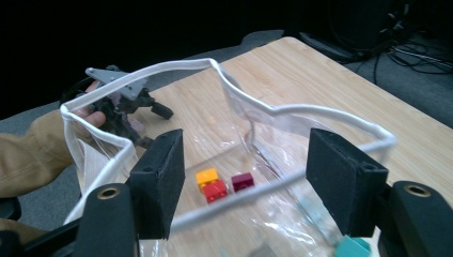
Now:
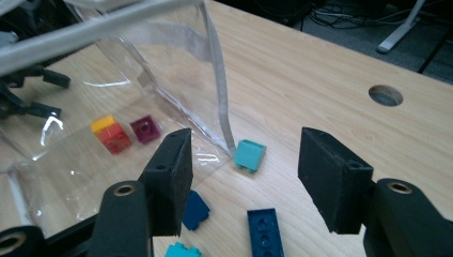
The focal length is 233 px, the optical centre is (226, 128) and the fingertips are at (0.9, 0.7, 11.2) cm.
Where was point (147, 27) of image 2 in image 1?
[290, 120]
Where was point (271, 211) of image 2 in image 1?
out of view
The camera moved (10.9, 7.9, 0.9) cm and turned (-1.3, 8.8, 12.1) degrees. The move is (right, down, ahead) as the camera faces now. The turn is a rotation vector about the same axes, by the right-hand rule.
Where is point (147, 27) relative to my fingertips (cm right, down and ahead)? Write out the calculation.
Same point in image 1: (290, 120)
Lens distortion: small
Corrected for the turn = (290, 120) rotated by (1.3, -8.8, -12.1) degrees = (250, 106)
Shift in x = 250 - 147 = 103 px
Pixels from centre = 250 - 226 = 24 px
Depth = (focal length × move right - pixels from centre × move ahead) / shift = (233 × 10.9 - 24 × 0.9) / 103 = (2539.7 - 21.6) / 103 = 2518.1 / 103 = 24.4 cm
Right of the camera = (x - centre x) × depth / focal length = (147 - 226) × 24.4 / 233 = -8.3 cm
Down from the camera = (y - centre y) × depth / focal length = (27 - 128) × 24.4 / 233 = -10.6 cm
From the fingertips = (right, down, depth) - fingertips = (-8.3, -10.6, 24.4) - (0.9, 0.7, 11.2) = (-9.2, -11.3, 13.2) cm
Between the fingers? no
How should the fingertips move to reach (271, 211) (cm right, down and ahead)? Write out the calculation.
Same point in image 1: out of view, so can't triangulate
Estimated depth ≈ 25.8 cm
Right of the camera = (x - centre x) × depth / focal length = (271 - 226) × 25.8 / 233 = 5.0 cm
Down from the camera = (y - centre y) × depth / focal length = (211 - 128) × 25.8 / 233 = 9.2 cm
From the fingertips = (right, down, depth) - fingertips = (5.0, 9.2, 25.8) - (0.9, 0.7, 11.2) = (4.1, 8.5, 14.6) cm
Between the fingers? no
